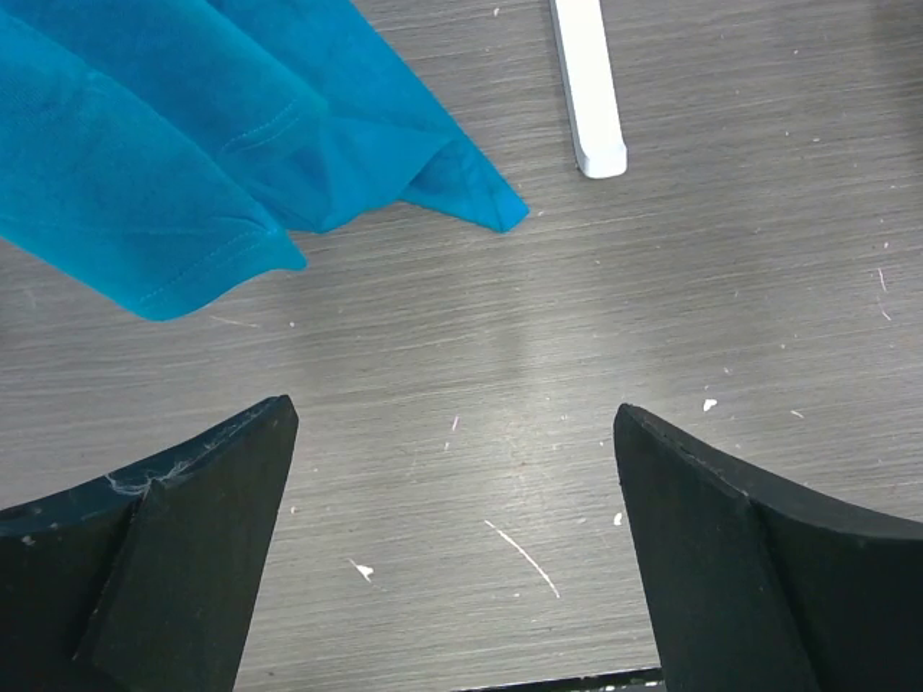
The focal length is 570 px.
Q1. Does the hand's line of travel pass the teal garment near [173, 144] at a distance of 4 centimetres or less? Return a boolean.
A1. false

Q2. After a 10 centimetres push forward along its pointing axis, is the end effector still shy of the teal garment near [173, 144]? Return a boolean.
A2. false

